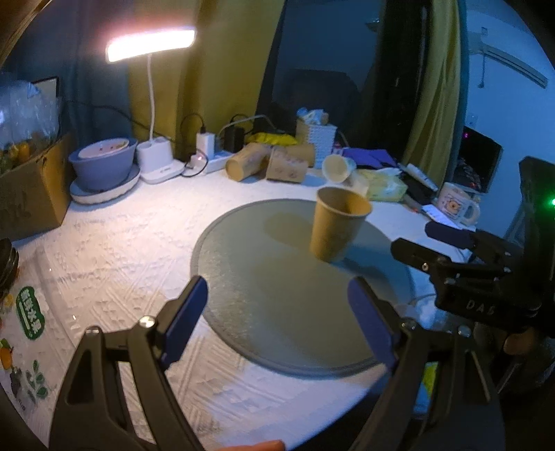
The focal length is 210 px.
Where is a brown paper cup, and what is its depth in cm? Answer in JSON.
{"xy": [342, 230], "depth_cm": 23.7}
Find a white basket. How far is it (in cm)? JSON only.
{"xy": [318, 135], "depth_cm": 57.2}
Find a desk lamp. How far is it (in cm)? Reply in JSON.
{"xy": [159, 166], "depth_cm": 42.2}
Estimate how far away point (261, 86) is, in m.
0.487
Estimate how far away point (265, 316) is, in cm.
20.0
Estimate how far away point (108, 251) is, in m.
0.224
